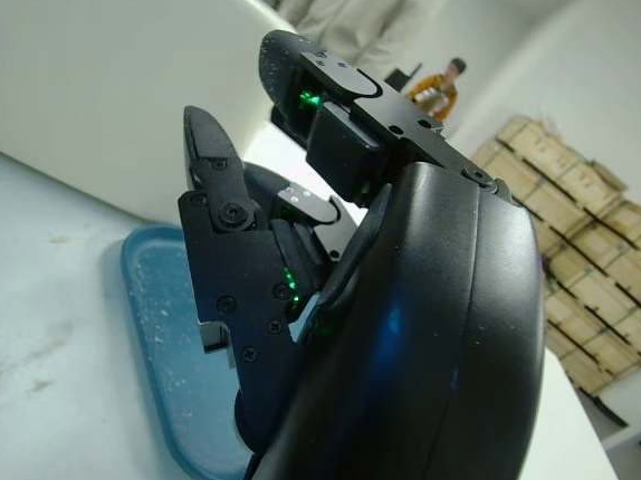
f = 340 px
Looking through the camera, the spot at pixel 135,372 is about 0.183 m away.
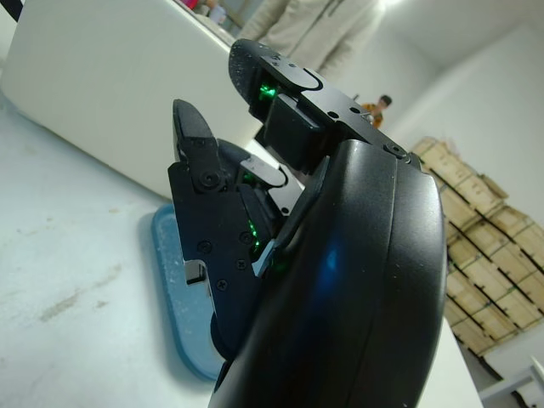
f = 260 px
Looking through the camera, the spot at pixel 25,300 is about 0.148 m away.
